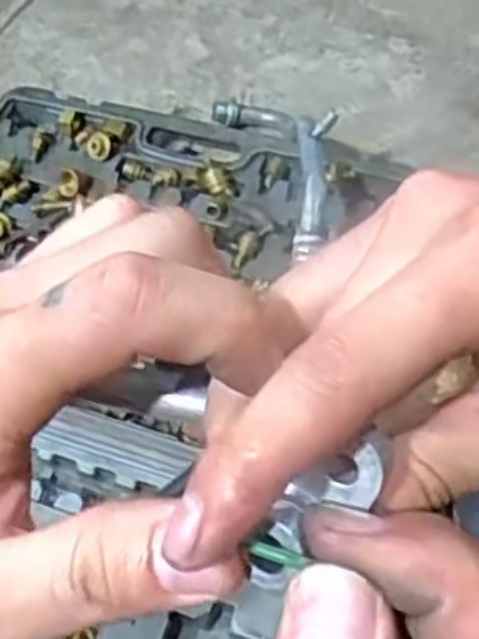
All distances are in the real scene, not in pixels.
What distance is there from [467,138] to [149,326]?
2.825 feet

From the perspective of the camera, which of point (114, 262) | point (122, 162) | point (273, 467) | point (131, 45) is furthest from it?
point (131, 45)

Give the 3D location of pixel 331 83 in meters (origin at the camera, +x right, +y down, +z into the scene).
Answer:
(0.103, -0.265, 1.016)

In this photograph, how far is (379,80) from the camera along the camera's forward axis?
40.05 inches

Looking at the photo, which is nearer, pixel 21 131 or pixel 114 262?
pixel 114 262

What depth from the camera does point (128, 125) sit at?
3.020ft

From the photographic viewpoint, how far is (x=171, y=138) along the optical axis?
3.048 ft

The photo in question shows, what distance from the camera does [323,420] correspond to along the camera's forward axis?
0.160 metres

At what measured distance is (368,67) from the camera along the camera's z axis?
1.025m

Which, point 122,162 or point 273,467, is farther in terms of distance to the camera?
point 122,162

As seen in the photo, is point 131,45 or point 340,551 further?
point 131,45

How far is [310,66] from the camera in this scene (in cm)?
103.5

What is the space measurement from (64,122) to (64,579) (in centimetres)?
80.9

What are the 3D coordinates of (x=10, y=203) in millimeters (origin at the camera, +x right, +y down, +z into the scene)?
(-228, -115, 885)

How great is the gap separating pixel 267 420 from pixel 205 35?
0.969 metres

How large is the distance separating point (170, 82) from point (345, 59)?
204mm

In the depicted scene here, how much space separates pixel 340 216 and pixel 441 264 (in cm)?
70.4

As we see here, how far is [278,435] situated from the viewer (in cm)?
16.0

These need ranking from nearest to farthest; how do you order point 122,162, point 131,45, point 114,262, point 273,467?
point 273,467 → point 114,262 → point 122,162 → point 131,45

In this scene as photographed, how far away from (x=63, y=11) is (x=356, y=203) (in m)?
0.500

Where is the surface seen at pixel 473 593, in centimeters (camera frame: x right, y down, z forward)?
(4.0, 4.7, 16.3)

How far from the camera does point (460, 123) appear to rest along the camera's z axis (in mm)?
982

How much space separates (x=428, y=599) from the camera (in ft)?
0.536
